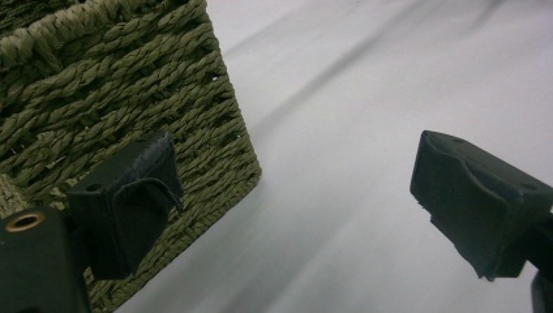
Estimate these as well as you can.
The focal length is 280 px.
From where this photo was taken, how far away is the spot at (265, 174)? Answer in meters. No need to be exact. About 0.18 m
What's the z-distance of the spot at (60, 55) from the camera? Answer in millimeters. About 84 mm
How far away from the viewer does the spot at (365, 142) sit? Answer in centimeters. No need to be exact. About 19 cm
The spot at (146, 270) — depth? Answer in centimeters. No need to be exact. About 14 cm
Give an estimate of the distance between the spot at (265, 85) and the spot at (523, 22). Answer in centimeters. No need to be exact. About 24 cm
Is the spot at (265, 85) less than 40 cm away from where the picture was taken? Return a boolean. True
